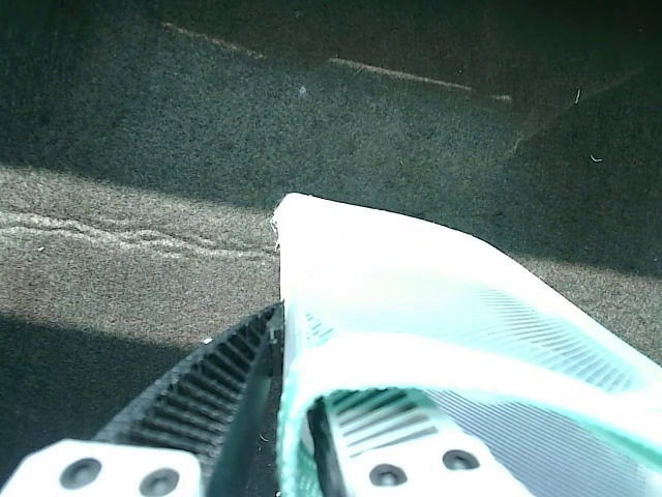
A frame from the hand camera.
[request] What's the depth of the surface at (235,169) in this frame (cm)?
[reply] Approx. 26.0 centimetres.
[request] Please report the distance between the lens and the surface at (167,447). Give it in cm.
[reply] Approx. 8.2 centimetres.
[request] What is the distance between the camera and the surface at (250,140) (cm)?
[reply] Approx. 26.0 centimetres.
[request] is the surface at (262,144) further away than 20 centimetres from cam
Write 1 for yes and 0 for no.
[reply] 1
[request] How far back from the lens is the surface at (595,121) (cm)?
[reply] Approx. 28.7 centimetres.
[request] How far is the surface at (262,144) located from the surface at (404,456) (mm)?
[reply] Approx. 210 millimetres.
